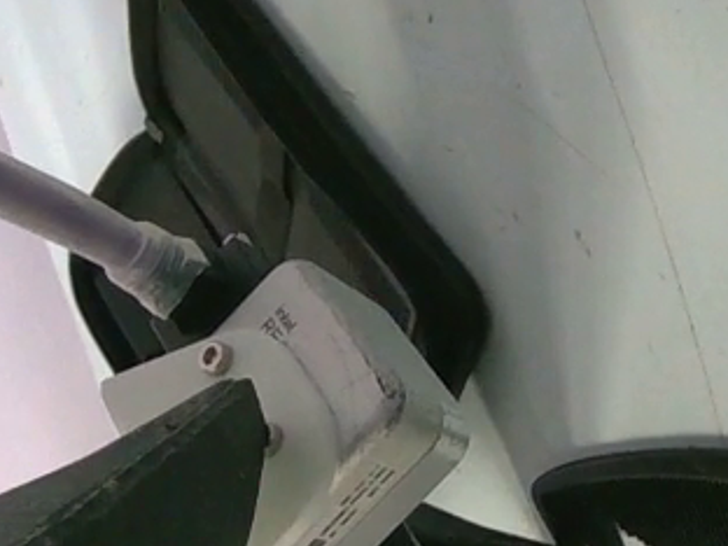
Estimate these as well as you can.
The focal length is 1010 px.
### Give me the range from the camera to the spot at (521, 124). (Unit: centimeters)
About 25.3 cm

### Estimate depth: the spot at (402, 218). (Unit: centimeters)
About 30.8 cm

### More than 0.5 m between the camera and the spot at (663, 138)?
No

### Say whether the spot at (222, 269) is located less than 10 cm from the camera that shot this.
No

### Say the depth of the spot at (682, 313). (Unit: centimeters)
About 22.2 cm

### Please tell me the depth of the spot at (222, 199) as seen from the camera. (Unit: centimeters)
About 43.0 cm

